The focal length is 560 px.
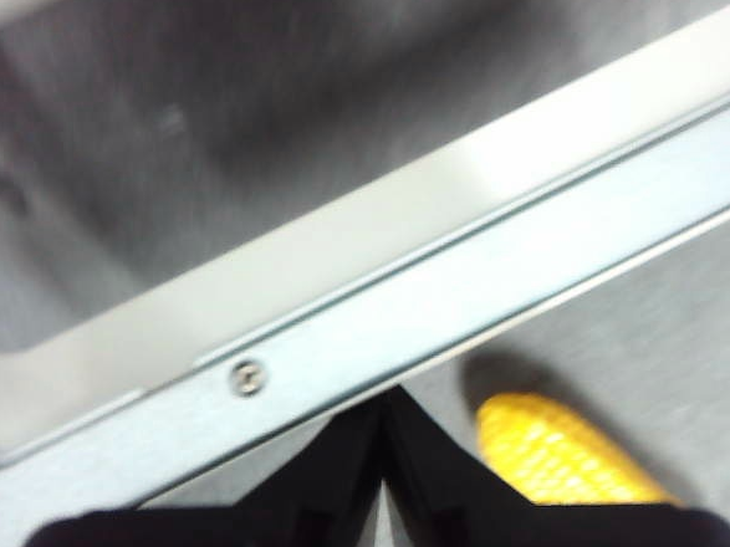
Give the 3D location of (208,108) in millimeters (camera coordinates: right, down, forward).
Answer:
(-57, -61, 211)

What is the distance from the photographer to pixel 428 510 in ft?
0.243

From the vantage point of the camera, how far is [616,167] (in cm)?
10.5

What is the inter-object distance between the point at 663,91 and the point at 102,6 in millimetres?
189

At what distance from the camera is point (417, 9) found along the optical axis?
0.210m

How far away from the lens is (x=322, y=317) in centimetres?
10.7

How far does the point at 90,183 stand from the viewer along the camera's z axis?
8.33 inches

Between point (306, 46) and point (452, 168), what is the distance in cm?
11.9

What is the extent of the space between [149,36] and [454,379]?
0.171 meters

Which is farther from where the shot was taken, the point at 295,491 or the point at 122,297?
the point at 122,297

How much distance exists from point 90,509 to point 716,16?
0.157 metres

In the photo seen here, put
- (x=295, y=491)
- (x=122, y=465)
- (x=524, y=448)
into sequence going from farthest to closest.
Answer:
1. (x=524, y=448)
2. (x=122, y=465)
3. (x=295, y=491)

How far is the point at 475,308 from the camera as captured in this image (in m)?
0.105

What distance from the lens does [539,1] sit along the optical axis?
0.211 m

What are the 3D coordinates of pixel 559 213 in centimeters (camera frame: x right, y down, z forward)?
(3.6, -1.1, 10.5)

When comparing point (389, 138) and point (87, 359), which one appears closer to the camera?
point (87, 359)

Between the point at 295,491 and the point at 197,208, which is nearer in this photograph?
the point at 295,491

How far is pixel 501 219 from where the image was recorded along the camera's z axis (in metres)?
0.107

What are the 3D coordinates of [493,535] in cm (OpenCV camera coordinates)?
(1.2, 2.5, 5.3)

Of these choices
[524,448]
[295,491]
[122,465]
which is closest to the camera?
[295,491]

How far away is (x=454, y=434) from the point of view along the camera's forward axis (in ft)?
0.740

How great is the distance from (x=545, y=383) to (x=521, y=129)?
0.138 meters

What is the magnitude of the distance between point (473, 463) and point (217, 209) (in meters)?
0.155
